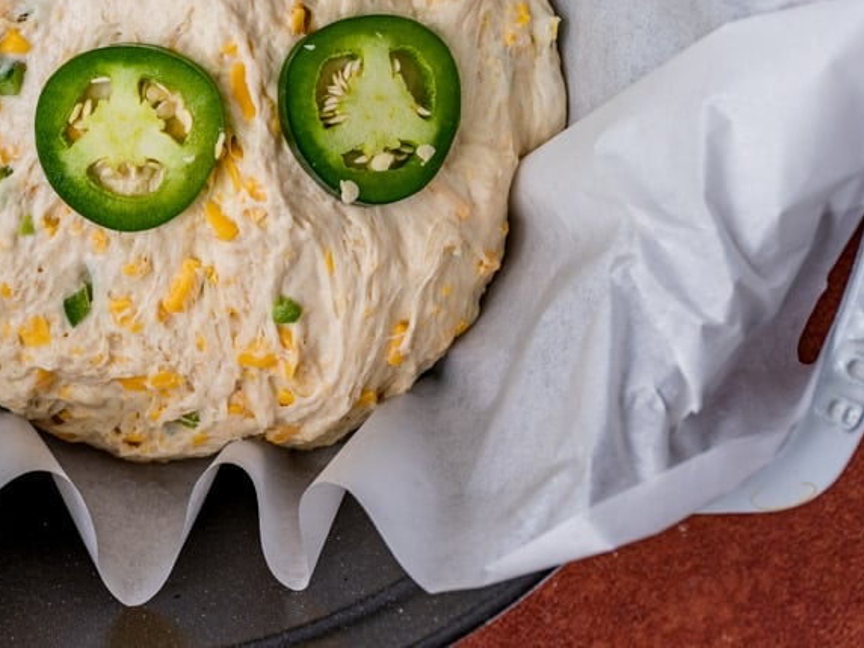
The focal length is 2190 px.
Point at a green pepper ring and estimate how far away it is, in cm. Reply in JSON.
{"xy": [127, 133], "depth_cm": 39.9}
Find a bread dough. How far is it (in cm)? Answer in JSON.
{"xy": [50, 12], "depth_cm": 40.9}
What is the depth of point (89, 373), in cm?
41.4
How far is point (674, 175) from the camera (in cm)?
38.8
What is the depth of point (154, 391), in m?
0.418
